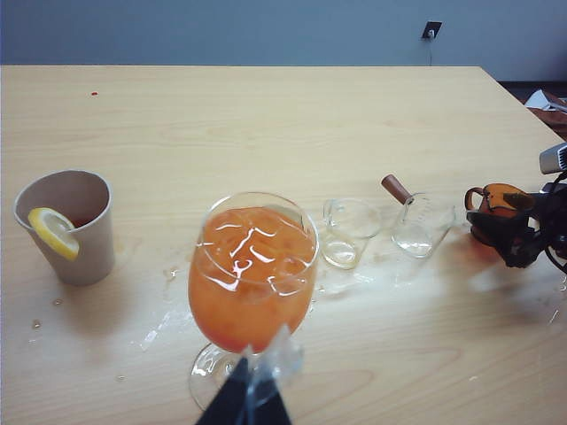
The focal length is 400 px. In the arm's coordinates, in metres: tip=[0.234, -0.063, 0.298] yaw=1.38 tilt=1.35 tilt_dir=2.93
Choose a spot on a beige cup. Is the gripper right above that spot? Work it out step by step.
Beige cup: at (80, 194)
Spot straight below the gripper: below the picture
Gap right in the picture ≈ -0.174 m
Gap up in the picture ≈ 0.248 m
Picture right, in the arm's axes = (cos(yaw), sin(yaw)) = (cos(1.38), sin(1.38)) = (0.190, 0.982)
Picture up, in the arm's axes = (-sin(yaw), cos(yaw)) = (-0.982, 0.190)
Move = gap right * picture right + gap up * picture up = -0.174 * (0.190, 0.982) + 0.248 * (-0.982, 0.190) = (-0.277, -0.124) m
Target = tip + move = (0.234, -0.063) + (-0.277, -0.124) = (-0.043, -0.187) m
Length of the move = sqrt((-0.277)^2 + (-0.124)^2) = 0.303 m
Lined up (within 0.02 m)? 0.303 >= 0.02, so no
